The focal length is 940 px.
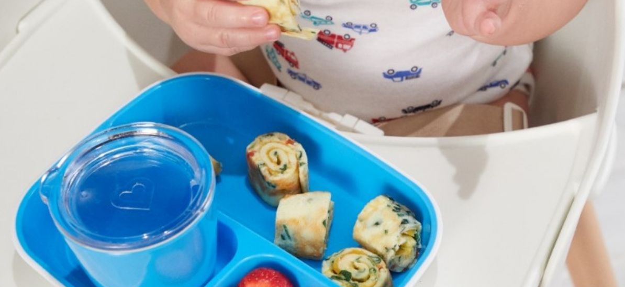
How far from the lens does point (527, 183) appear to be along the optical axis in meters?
0.59

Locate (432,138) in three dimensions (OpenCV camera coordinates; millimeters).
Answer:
(78, -3, 611)

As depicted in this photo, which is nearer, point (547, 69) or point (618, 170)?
point (547, 69)

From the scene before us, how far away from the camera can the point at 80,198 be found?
0.55 metres

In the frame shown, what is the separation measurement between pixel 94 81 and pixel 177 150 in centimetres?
15

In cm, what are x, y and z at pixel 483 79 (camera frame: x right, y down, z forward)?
(14, -5, 78)

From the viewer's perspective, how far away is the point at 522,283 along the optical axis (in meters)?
0.53

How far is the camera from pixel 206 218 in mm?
543

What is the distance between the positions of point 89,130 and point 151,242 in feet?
0.56

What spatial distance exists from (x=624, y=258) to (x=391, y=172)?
2.22ft

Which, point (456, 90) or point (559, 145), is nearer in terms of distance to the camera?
point (559, 145)

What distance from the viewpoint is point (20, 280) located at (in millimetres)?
585

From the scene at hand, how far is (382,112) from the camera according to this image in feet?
2.60

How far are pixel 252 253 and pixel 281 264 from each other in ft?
0.06

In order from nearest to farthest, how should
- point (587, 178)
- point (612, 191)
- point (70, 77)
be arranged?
point (587, 178) < point (70, 77) < point (612, 191)

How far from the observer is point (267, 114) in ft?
2.11

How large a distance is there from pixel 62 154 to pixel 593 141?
1.12 ft

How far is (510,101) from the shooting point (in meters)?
0.77

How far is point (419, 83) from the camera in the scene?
0.77 meters

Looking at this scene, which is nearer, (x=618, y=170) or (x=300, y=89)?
(x=300, y=89)

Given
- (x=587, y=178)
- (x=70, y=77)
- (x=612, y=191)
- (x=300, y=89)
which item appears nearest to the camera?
(x=587, y=178)

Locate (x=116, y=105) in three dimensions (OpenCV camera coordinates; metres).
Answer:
(-0.14, -0.03, 0.67)

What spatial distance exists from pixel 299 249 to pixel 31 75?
25 centimetres
